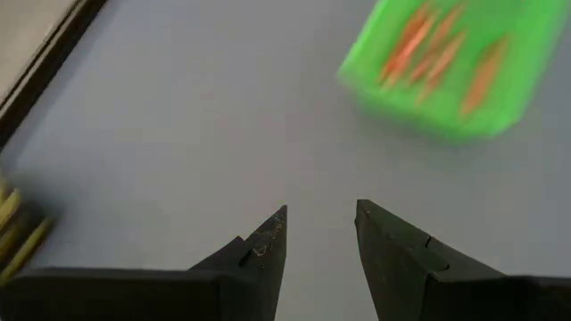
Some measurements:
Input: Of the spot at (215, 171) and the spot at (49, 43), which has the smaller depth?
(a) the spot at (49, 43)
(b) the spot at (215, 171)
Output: b
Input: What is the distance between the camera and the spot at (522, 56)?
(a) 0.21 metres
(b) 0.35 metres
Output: a
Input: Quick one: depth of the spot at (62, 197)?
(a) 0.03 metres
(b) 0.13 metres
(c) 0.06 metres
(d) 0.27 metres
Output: d
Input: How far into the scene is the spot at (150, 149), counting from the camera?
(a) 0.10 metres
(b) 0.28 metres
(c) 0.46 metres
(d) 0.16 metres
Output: b
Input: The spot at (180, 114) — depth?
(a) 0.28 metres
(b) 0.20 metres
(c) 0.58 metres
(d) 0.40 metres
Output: a
